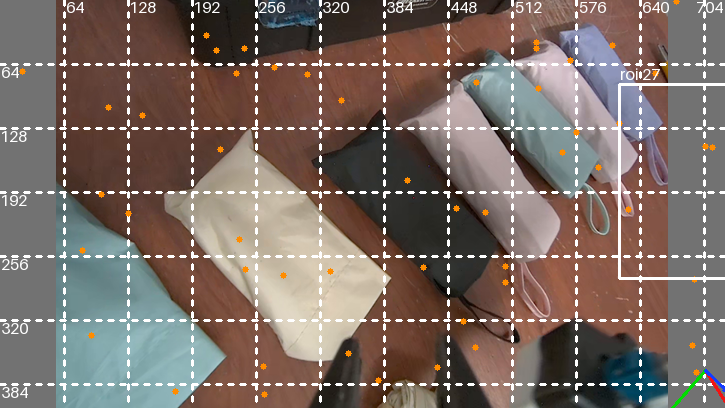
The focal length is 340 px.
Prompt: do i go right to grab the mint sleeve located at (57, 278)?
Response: no

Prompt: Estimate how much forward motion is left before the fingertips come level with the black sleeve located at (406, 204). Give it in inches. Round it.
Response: ~7 inches

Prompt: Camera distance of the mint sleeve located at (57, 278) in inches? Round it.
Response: ~8 inches

